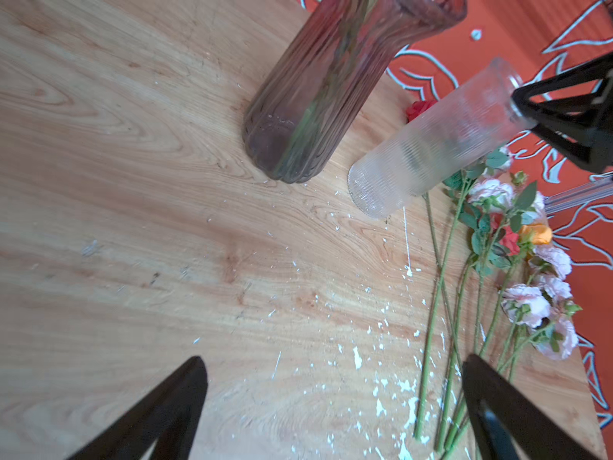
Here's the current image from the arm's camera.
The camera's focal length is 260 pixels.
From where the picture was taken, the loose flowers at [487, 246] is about 43 centimetres away.
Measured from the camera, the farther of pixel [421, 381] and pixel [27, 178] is pixel [421, 381].
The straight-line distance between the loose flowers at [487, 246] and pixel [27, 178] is 57 centimetres.
